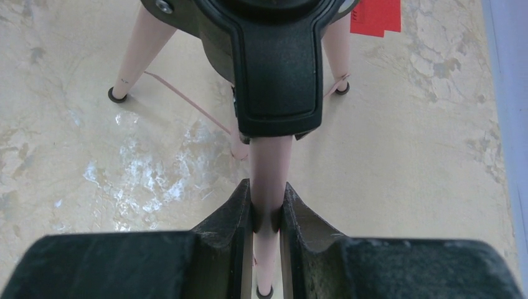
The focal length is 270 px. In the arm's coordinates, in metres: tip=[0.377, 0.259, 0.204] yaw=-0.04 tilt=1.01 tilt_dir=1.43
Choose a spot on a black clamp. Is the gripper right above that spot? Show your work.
Black clamp: pixel (274, 62)
Going straight down, the gripper lands at: (242, 203)
Error right in the image: about -0.009 m (as if seen from straight overhead; perspective puts the point's pixel right of the landing spot)
Error up in the image: about 0.038 m
Image right, in the arm's axes = (cos(yaw), sin(yaw)) = (cos(-0.04), sin(-0.04)) = (0.999, -0.040)
Image up, in the arm's axes = (-sin(yaw), cos(yaw)) = (0.040, 0.999)
Move = error right * image right + error up * image up = -0.009 * (0.999, -0.040) + 0.038 * (0.040, 0.999) = (-0.007, 0.038) m
New position = tip + move = (0.377, 0.259) + (-0.007, 0.038) = (0.370, 0.297) m
Length of the move = sqrt((-0.007)^2 + 0.038^2) = 0.039 m
Lined up (within 0.02 m)? 0.039 >= 0.02, so no
